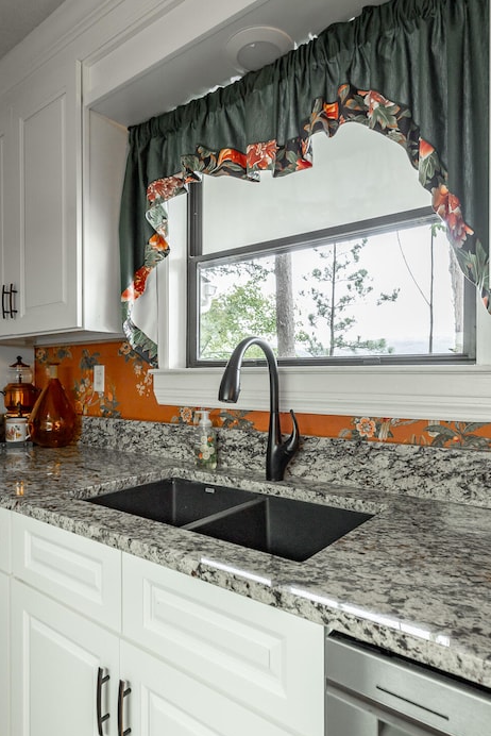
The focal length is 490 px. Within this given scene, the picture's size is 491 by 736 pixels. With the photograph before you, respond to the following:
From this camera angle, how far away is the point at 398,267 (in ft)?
4.93

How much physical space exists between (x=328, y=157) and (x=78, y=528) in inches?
53.0

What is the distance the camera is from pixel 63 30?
1779 mm

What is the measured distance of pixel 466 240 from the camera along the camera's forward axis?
1113mm

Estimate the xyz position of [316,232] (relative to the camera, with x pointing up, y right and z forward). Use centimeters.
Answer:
(45, 24, 166)

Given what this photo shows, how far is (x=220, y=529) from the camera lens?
4.05 feet

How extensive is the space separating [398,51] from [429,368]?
31.0 inches

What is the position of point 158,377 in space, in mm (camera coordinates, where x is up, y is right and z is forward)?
(-36, -335, 1901)

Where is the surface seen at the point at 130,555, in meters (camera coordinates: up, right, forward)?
(-0.38, -0.24, 0.99)

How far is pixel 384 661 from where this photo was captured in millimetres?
653

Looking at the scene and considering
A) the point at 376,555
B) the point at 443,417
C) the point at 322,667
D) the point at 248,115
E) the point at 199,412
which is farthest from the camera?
the point at 199,412

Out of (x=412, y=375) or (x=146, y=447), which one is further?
(x=146, y=447)

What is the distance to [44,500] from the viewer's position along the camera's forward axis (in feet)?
4.15

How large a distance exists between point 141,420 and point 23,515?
770 millimetres

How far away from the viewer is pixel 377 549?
3.00 ft

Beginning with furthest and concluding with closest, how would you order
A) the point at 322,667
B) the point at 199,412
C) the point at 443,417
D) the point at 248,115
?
the point at 199,412 > the point at 248,115 > the point at 443,417 > the point at 322,667

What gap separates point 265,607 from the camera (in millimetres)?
781

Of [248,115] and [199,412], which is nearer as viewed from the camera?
[248,115]

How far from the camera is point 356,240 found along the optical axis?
159cm

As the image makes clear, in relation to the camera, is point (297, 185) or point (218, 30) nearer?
point (218, 30)

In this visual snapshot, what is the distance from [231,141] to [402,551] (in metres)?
1.32

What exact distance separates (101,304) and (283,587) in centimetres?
137

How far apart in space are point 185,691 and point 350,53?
1.54m
